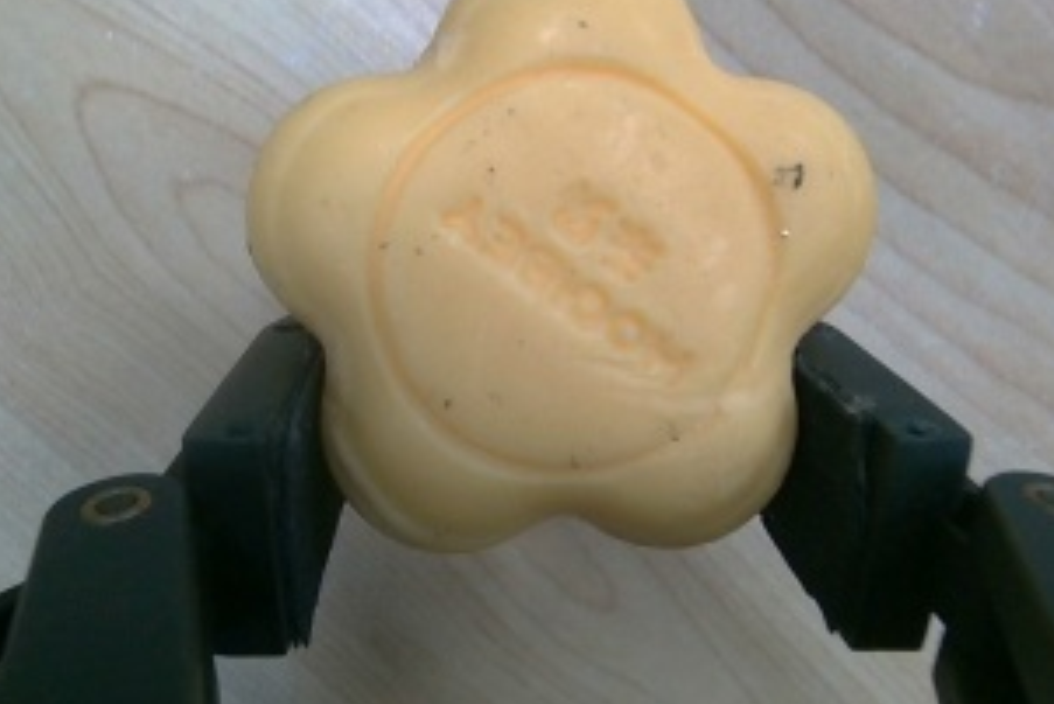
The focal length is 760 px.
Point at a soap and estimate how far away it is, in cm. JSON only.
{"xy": [565, 211], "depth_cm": 6.7}
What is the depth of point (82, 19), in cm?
12.3
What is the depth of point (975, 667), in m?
0.065
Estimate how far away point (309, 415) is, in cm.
7.5
